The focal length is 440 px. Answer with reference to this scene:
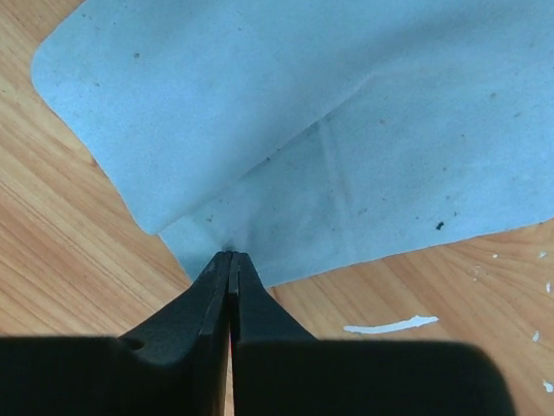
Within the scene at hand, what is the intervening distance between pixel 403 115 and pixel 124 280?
0.107m

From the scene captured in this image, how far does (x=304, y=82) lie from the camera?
128 mm

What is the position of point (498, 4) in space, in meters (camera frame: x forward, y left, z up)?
(0.124, -0.061, 0.056)

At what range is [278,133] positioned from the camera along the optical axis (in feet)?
0.441

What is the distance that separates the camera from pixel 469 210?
14.9 centimetres

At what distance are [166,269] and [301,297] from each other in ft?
0.160

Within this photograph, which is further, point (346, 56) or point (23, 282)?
point (23, 282)

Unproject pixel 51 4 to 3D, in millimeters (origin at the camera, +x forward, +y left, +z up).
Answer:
(119, 63, 57)

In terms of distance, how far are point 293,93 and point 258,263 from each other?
5.8 centimetres

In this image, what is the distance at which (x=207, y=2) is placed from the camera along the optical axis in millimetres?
121

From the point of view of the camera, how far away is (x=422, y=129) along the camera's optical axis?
0.452 ft

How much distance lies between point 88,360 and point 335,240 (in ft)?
0.404

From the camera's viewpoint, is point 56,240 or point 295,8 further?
point 56,240

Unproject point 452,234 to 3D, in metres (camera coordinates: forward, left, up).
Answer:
(0.152, -0.058, -0.009)

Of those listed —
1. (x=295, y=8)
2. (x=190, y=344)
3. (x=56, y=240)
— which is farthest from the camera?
(x=56, y=240)

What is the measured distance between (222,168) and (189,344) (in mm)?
72

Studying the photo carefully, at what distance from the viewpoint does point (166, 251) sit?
0.489 ft

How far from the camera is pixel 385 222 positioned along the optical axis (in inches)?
5.86

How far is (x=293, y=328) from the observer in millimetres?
85

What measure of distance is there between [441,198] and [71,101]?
4.69 inches

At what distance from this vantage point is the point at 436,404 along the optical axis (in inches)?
1.22

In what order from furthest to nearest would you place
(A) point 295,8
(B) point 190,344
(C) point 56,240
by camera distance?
(C) point 56,240, (A) point 295,8, (B) point 190,344
